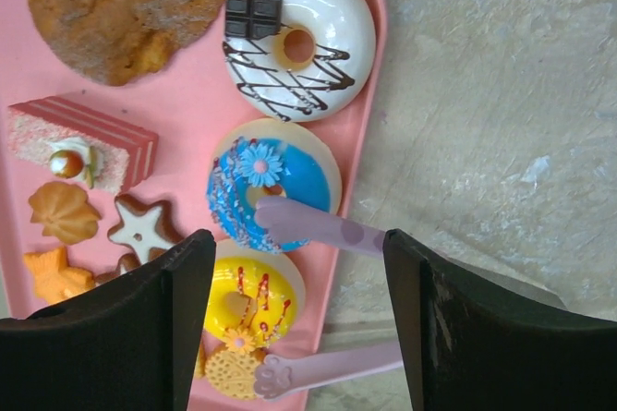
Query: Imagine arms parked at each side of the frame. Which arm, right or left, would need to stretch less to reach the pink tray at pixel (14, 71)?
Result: left
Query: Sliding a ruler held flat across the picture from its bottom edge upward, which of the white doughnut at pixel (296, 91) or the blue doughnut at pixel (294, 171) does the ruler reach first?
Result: the blue doughnut
